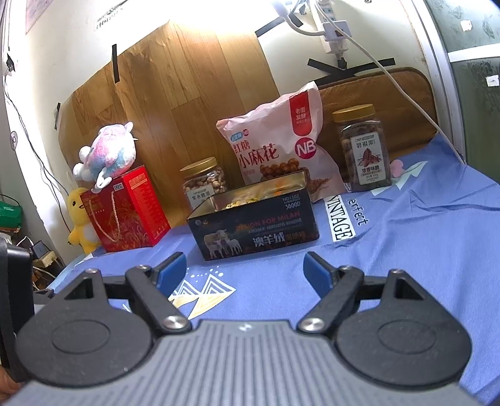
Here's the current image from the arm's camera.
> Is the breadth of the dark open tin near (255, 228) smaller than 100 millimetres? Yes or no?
No
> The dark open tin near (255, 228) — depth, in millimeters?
351 millimetres
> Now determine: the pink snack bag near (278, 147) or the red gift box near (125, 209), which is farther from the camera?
The red gift box
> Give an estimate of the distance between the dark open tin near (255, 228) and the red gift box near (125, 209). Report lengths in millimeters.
355 millimetres
